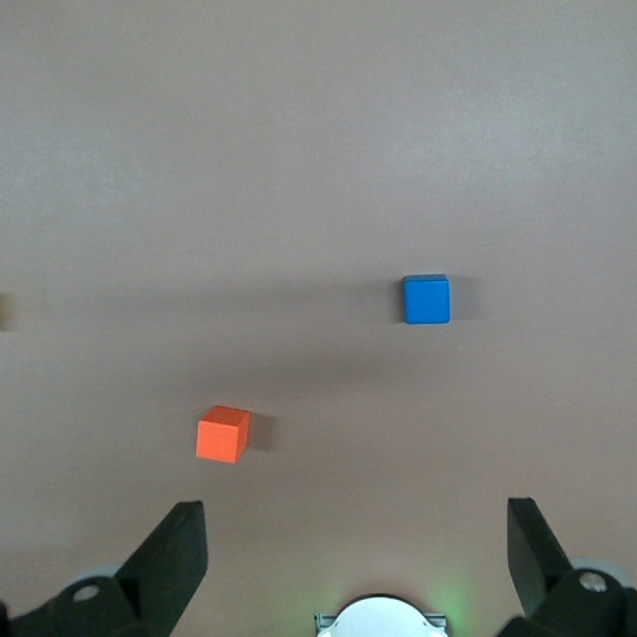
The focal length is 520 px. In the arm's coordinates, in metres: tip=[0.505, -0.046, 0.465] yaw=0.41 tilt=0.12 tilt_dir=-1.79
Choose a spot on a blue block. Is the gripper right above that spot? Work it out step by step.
Blue block: pixel (426, 299)
Spot straight below the gripper: (404, 292)
Error right in the image ≈ 0.025 m
Error up in the image ≈ -0.006 m
Image right, in the arm's axes = (cos(yaw), sin(yaw)) = (cos(0.41), sin(0.41)) = (0.917, 0.399)
Image up, in the arm's axes = (-sin(yaw), cos(yaw)) = (-0.399, 0.917)
Move = error right · image right + error up · image up = 0.025 · (0.917, 0.399) + (-0.006) · (-0.399, 0.917) = (0.025, 0.004) m
New position = tip + move = (0.505, -0.046) + (0.025, 0.004) = (0.530, -0.042) m
Length of the move = √(0.025² + 0.004²) = 0.025 m
Lined up (within 0.02 m)? 0.025 ≥ 0.02, so no
